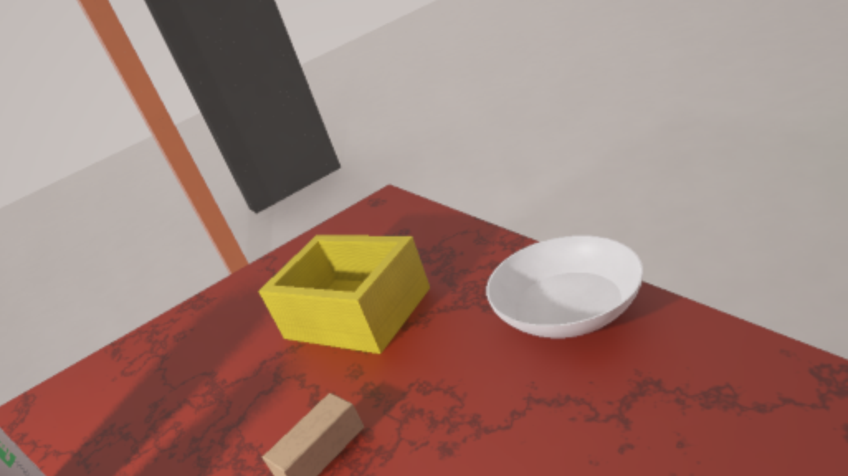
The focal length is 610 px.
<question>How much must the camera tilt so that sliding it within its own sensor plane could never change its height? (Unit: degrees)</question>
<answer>62</answer>
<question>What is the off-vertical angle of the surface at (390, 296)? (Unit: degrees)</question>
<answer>0</answer>
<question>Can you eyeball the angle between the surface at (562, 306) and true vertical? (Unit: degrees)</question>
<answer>90</answer>
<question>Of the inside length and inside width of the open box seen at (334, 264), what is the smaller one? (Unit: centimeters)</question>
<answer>6.4</answer>
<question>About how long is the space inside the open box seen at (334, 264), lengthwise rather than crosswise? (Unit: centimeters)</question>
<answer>8.4</answer>
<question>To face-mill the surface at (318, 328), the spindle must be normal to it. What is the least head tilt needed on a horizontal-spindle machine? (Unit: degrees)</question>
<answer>0</answer>
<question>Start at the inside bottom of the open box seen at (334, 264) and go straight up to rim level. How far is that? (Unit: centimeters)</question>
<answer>4.2</answer>
